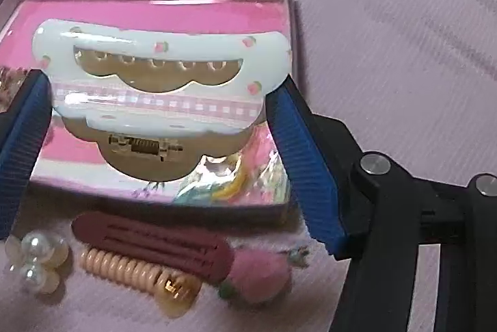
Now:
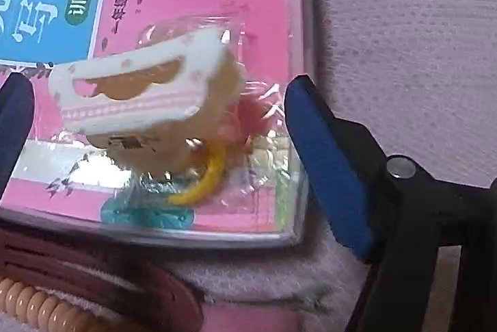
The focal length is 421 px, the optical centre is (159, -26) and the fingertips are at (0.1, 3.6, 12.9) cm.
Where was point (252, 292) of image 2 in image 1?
[259, 253]
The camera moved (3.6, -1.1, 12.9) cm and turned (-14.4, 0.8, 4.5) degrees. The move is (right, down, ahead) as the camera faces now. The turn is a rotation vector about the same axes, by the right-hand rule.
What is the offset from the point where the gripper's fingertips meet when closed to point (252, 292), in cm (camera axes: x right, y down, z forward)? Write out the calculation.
Same point in image 1: (259, 253)
Lens distortion: noticeable, but triangulation still works here
Without the rotation = (259, 253) rotated by (14.4, -0.8, -4.5) degrees = (257, 112)
Disparity in y = 112 - 292 = -180 px
Pixels from centre = 112 - (-26) = 138 px
Depth = (focal length · move down - pixels from centre · move ahead) / disparity = (421 · (-1.1) - 138 · 12.9) / (-180) = (-463.1 - 1780.2) / (-180) = -2243.3 / (-180) = 12.5 cm
Right of the camera ≈ 3.6 cm
Down from the camera ≈ 12.3 cm
From the fingertips = (right, down, depth) - fingertips = (3.6, 12.3, 12.5) - (0.1, 3.6, 12.9) = (3.5, 8.7, -0.4) cm
Between the fingers? no
